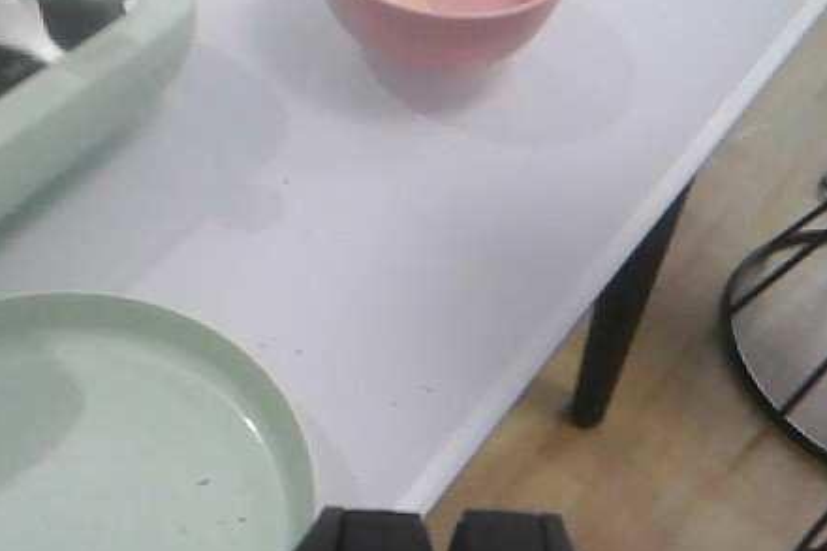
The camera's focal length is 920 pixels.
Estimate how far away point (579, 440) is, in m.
1.379
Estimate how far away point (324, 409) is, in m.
0.365
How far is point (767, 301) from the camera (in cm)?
157.7
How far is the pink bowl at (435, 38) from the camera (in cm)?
43.8
